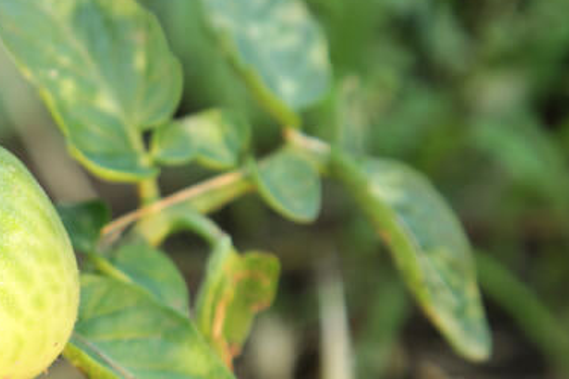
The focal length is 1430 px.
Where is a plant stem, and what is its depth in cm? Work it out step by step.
Position in the image: (207, 193)
Endpoints: (100, 238), (328, 144)
Size in the image = sqrt((328 - 100)^2 + (238 - 144)^2) = 247 px
Real size ≈ 6.7 cm
Distance from the camera = focal length * real size / size in the image = 1430 * 6.7 / 247 = 38.8 cm
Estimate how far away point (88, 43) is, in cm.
37.3
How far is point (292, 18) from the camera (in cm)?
42.8
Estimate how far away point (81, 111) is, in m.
0.36
